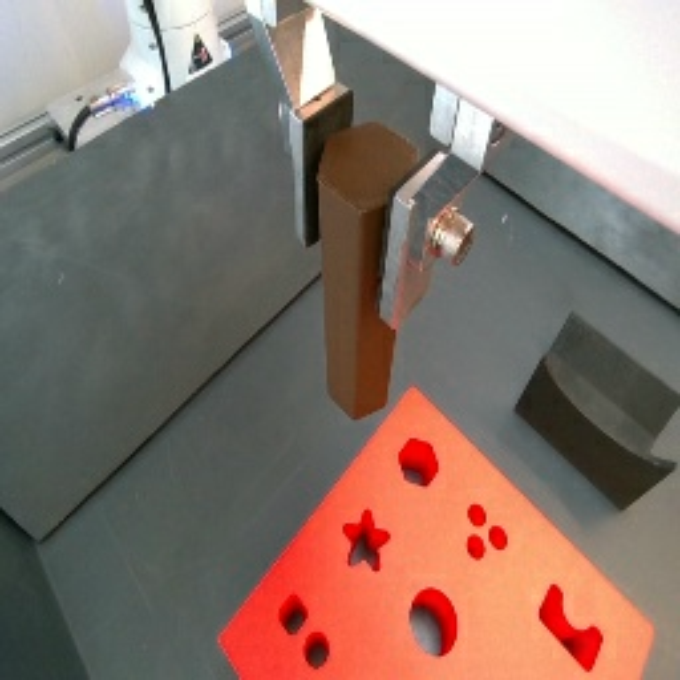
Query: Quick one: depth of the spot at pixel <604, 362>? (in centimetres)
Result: 44.0
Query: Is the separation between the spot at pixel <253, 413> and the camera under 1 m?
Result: Yes
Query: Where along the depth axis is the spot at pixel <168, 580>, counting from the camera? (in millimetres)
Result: 363
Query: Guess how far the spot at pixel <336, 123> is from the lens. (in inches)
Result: 5.5
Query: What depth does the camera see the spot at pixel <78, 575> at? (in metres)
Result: 0.364
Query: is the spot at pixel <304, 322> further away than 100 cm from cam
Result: No
